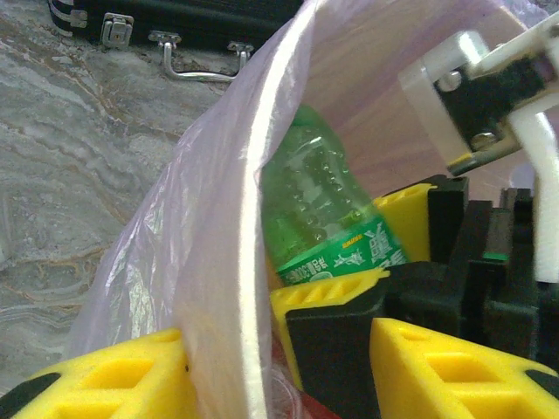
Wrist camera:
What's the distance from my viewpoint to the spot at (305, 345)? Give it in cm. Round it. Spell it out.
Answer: eleven centimetres
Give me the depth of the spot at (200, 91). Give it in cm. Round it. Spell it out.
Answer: forty-one centimetres
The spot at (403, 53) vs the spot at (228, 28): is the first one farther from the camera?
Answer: no
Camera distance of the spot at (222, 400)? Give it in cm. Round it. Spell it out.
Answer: six centimetres
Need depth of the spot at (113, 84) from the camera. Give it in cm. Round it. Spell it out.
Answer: thirty-six centimetres
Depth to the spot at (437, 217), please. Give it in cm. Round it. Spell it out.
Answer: seventeen centimetres
